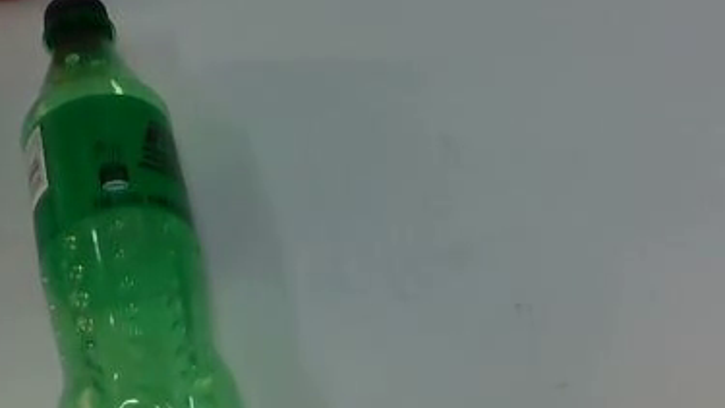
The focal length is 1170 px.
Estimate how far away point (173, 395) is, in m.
0.367
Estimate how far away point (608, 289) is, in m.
0.464
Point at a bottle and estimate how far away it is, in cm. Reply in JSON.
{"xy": [145, 376], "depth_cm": 36.9}
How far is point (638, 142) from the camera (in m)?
0.512
